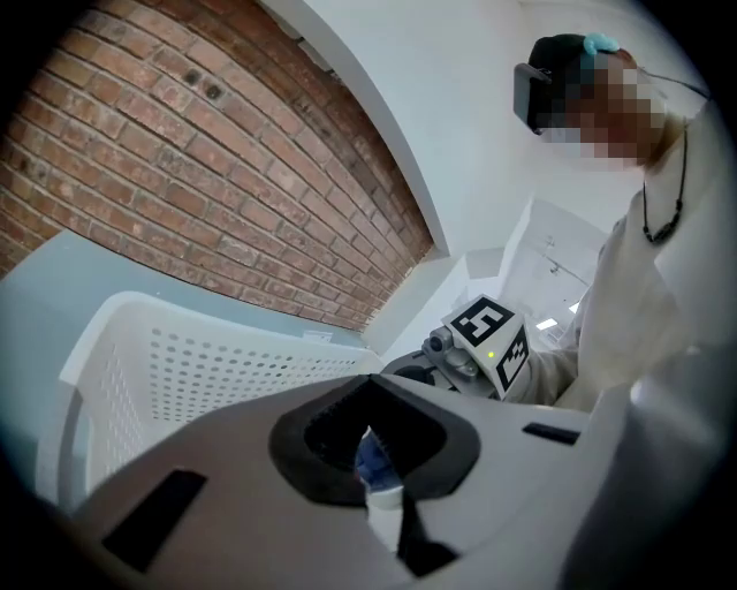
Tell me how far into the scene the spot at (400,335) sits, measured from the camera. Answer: 0.942 m.
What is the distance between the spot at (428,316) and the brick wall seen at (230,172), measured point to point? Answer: 1.113 m.
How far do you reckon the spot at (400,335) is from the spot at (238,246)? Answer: 0.845 m.
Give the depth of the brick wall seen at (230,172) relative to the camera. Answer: 0.302 m.
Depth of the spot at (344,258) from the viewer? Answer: 0.674 m.
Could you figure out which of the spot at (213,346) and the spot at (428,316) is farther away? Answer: The spot at (428,316).
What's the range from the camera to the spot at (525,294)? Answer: 3.586 m.
